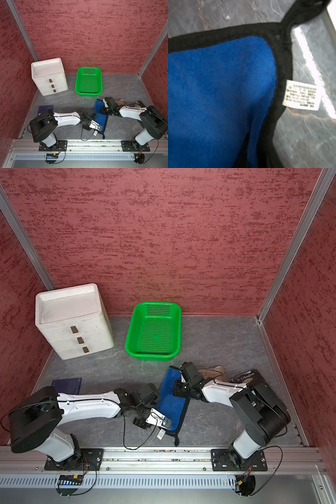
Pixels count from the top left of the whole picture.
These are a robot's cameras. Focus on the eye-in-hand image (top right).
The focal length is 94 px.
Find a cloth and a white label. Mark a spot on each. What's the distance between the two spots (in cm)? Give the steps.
Cloth: at (204, 87), depth ≈ 10.2 cm
White label: at (301, 94), depth ≈ 8.7 cm
Offset in the image plane ≈ 9.9 cm
Depth offset = 10.2 − 8.7 = 1.5 cm
Distance = √(offset in the image plane² + depth offset²) = √(9.9² + 1.5²) = 10.0 cm
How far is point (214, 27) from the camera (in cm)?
9.9
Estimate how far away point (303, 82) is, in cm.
8.6
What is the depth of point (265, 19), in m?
0.088
